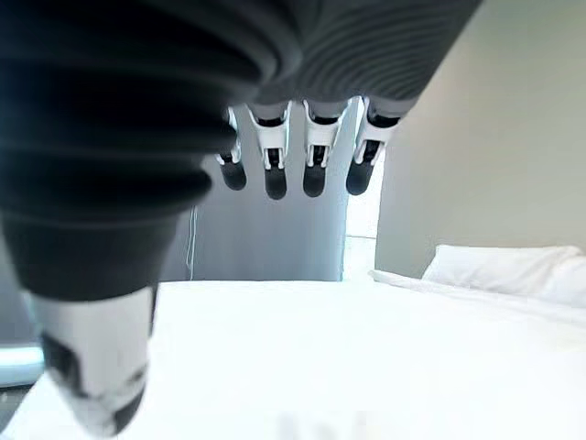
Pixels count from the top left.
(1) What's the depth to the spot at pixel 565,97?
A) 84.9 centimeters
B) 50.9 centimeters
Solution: A
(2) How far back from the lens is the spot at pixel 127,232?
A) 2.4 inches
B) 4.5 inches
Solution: A
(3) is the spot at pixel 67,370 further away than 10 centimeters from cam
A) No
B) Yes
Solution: A
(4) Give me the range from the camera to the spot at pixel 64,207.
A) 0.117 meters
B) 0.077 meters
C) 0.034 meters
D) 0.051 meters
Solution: D
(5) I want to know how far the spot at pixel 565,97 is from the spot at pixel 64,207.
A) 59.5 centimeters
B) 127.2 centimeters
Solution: B
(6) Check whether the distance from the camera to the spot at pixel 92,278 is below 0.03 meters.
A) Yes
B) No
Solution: B
